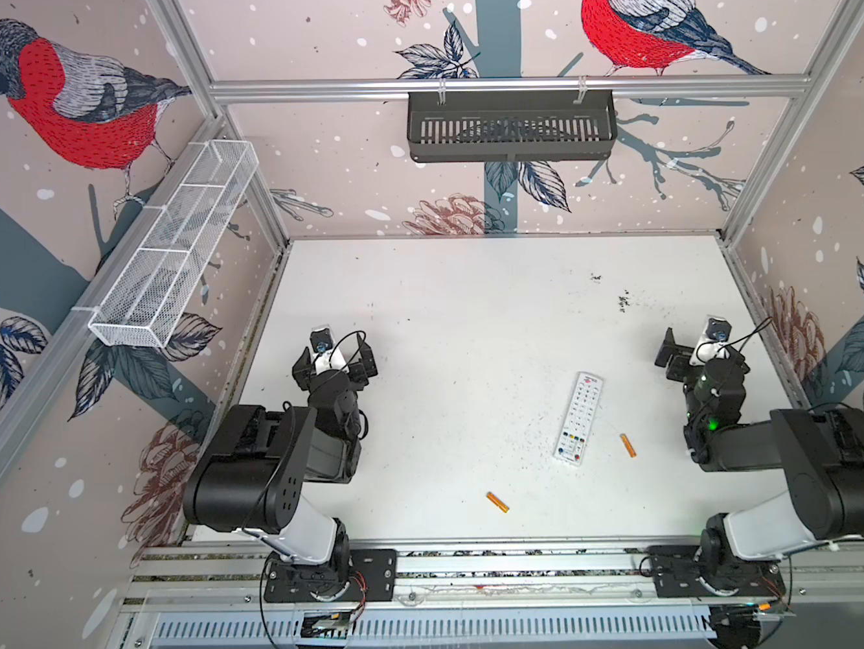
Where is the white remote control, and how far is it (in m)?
(573, 443), 0.870 m
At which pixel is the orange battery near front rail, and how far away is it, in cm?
(489, 495), 82.8 cm
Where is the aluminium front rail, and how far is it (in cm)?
(160, 576), 77.2 cm
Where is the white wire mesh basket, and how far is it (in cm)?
(147, 299), 72.8 cm
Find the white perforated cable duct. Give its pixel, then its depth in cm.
(675, 624), 70.3 cm
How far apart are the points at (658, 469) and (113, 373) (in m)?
0.942
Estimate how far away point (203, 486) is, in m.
0.457
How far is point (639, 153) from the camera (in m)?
1.116
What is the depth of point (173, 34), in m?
0.865
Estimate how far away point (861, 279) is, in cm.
82.4
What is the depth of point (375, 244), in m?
1.259
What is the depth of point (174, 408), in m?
0.886
